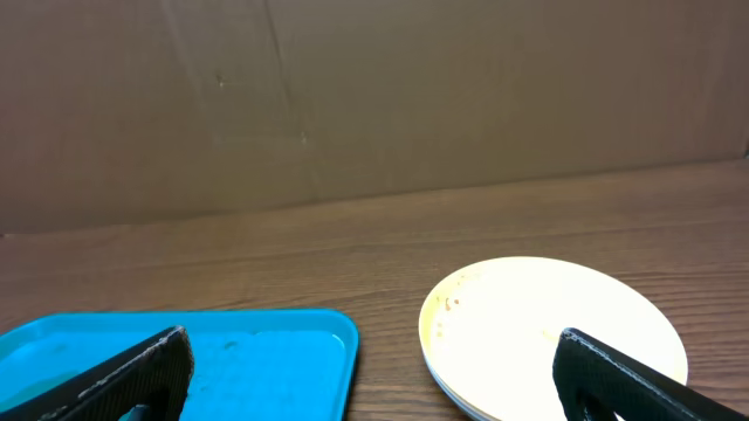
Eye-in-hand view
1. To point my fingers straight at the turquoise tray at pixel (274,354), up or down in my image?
Down.
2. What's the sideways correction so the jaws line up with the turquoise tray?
9.0 cm to the left.
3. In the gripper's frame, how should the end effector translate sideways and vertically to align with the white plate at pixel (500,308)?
11.5 cm to the right / 15.2 cm down.
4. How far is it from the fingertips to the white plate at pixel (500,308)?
27.8 cm.
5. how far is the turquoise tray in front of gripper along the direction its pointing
18.8 cm.
